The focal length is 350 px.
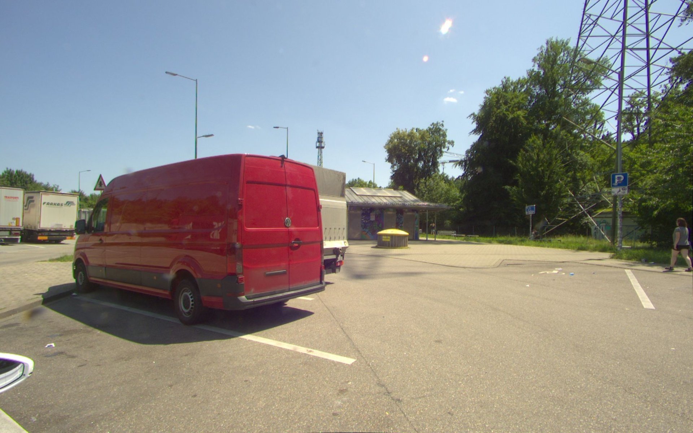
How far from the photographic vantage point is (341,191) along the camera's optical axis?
31.1 ft

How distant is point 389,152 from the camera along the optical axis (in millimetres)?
63896

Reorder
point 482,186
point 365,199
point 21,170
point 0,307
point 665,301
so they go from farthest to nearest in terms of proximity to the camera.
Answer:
point 21,170, point 482,186, point 365,199, point 665,301, point 0,307

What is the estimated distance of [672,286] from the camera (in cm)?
887

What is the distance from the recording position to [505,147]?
163 feet

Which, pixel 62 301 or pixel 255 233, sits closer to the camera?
pixel 255 233

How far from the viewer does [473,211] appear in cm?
5678

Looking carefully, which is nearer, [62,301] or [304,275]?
[304,275]

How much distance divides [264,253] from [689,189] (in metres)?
16.4

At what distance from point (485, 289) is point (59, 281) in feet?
34.6

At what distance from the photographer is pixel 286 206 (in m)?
5.53

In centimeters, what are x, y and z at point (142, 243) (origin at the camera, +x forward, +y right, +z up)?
(633, -365, -34)

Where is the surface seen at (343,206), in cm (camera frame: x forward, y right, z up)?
(946, -9, 42)

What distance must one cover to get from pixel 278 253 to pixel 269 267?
265mm

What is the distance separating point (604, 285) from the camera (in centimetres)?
903

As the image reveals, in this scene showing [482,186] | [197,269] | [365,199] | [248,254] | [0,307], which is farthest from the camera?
[482,186]

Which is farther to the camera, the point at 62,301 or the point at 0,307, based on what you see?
the point at 62,301

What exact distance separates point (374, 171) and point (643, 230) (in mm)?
40680

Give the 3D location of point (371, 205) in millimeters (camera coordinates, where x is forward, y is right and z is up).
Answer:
(27647, 1950, 1336)

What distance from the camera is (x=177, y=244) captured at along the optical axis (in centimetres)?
564

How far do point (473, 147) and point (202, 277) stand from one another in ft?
184

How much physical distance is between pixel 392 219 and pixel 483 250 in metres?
10.6

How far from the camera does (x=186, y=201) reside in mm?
5605
